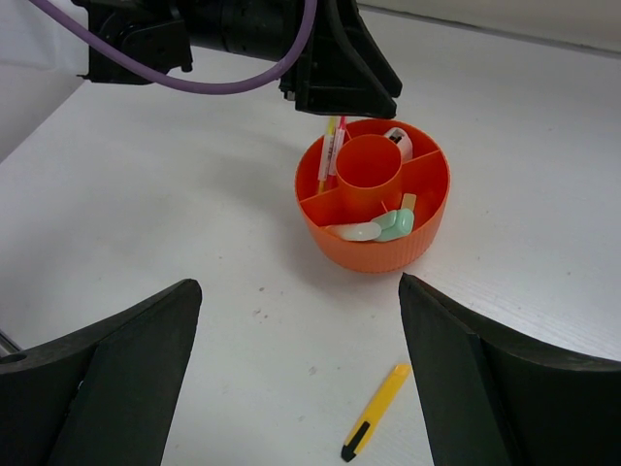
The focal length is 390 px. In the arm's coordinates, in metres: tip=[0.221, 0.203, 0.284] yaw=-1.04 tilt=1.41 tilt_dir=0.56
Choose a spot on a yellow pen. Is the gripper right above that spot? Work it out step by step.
Yellow pen: at (367, 422)
Where the gripper would land: (358, 391)
Gap right in the picture ≈ 0.007 m
Gap up in the picture ≈ -0.028 m
Picture right, in the arm's axes = (cos(yaw), sin(yaw)) = (cos(-1.04), sin(-1.04)) = (0.506, -0.862)
Picture up, in the arm's axes = (-sin(yaw), cos(yaw)) = (0.862, 0.506)
Move = gap right × picture right + gap up × picture up = 0.007 × (0.506, -0.862) + (-0.028) × (0.862, 0.506) = (-0.021, -0.020) m
New position = tip + move = (0.221, 0.203) + (-0.021, -0.020) = (0.200, 0.183) m
Length of the move = √((-0.021)² + (-0.020)²) = 0.029 m
Lined up (within 0.02 m)? 0.029 ≥ 0.02, so no
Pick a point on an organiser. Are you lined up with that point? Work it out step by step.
Organiser: at (365, 191)
Where the gripper would land: (358, 391)
Gap right in the picture ≈ 0.026 m
Gap up in the picture ≈ 0.145 m
Picture right, in the arm's axes = (cos(yaw), sin(yaw)) = (cos(-1.04), sin(-1.04)) = (0.506, -0.862)
Picture up, in the arm's axes = (-sin(yaw), cos(yaw)) = (0.862, 0.506)
Move = gap right × picture right + gap up × picture up = 0.026 × (0.506, -0.862) + 0.145 × (0.862, 0.506) = (0.138, 0.051) m
New position = tip + move = (0.221, 0.203) + (0.138, 0.051) = (0.359, 0.254) m
Length of the move = √(0.138² + 0.051²) = 0.147 m
Lined up (within 0.02 m)? 0.147 ≥ 0.02, so no
